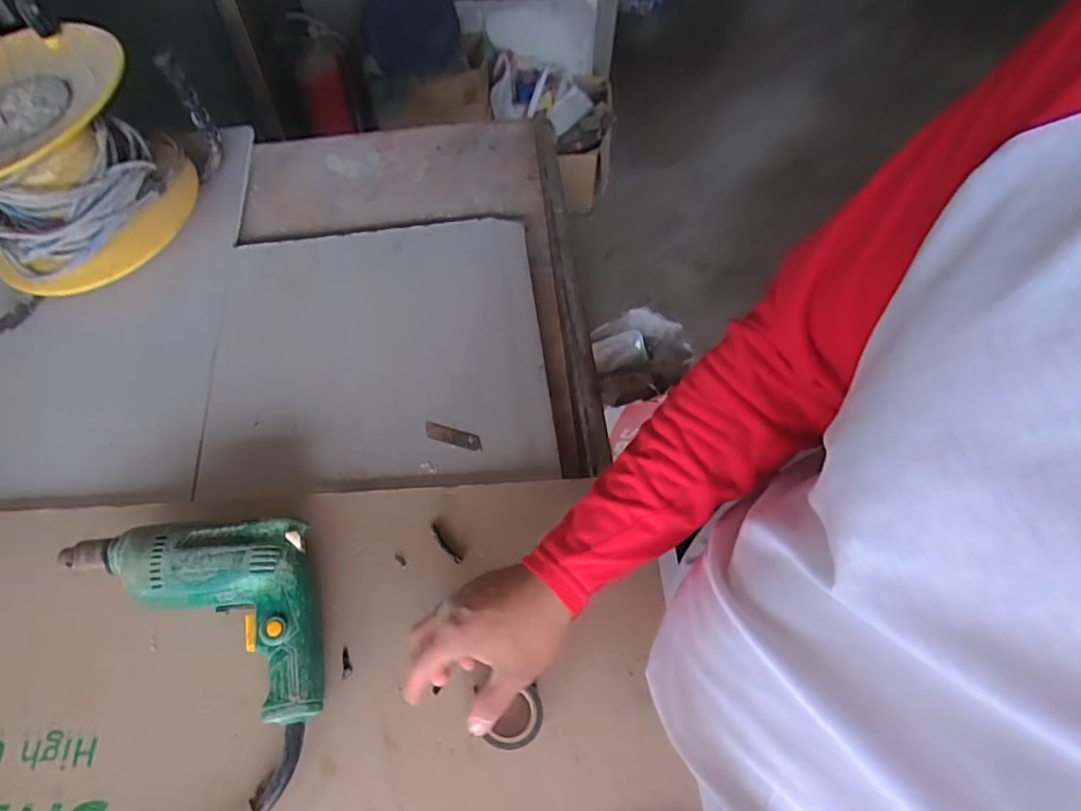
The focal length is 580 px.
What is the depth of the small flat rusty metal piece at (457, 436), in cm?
60.3
